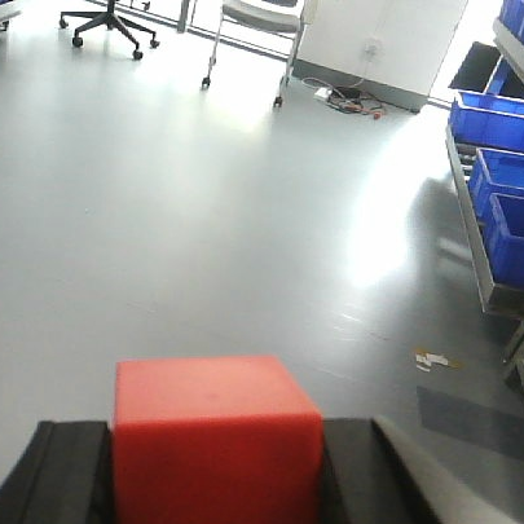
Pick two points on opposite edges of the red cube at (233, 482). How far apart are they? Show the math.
True span ≈ 3.2 cm
Opposite edges: (116, 487), (319, 480)
Span in pixels = √((319 − 116)² + (487 − 480)²) = 203 px
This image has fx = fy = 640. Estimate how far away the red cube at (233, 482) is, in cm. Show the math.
Distance = focal length × true span / span in pixels = 640 × 3.2 / 203 = 10.1 cm
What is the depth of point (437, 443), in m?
1.64
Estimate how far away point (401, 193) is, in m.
3.01
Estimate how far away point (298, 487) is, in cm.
10.0
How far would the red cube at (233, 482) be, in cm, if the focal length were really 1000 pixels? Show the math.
Distance = focal length × true span / span in pixels = 1000 × 3.2 / 203 = 15.8 cm
